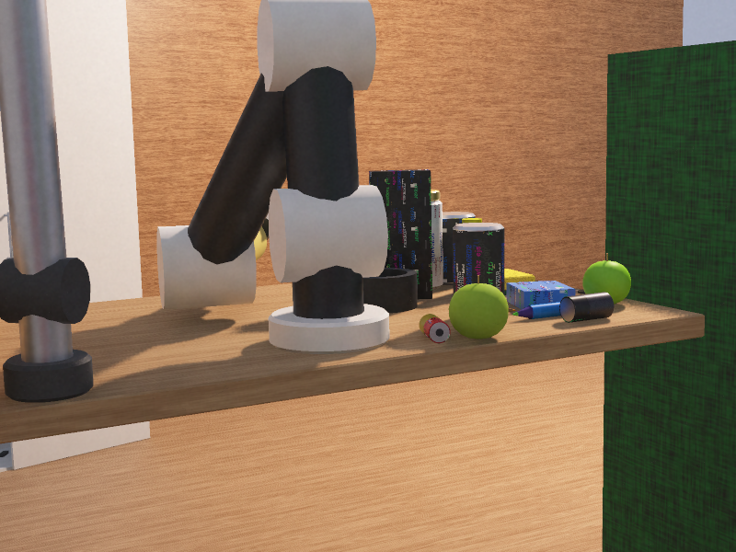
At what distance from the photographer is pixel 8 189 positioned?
0.943 m

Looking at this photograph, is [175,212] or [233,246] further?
[175,212]

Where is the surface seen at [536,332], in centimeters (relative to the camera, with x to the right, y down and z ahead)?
(20.3, 6.8, 121.9)

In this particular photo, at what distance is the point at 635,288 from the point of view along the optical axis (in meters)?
1.893

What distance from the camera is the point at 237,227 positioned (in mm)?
1257

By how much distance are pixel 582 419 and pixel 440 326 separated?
2284 millimetres

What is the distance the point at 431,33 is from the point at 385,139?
1.906 ft

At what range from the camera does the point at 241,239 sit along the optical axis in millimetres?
1272

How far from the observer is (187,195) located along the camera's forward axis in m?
4.068

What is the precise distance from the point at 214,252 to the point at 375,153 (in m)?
3.456

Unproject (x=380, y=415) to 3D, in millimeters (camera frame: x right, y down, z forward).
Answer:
(42, 471, 3432)

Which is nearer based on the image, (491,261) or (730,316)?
(491,261)

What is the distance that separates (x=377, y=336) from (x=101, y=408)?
1.076 ft

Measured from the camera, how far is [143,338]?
1.240 m

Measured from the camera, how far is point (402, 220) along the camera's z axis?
4.768 ft

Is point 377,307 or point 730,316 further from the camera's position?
point 730,316

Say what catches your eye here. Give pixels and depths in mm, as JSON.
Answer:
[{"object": "battery", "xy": [586, 307], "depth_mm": 1265}]

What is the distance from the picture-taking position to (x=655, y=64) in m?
1.796
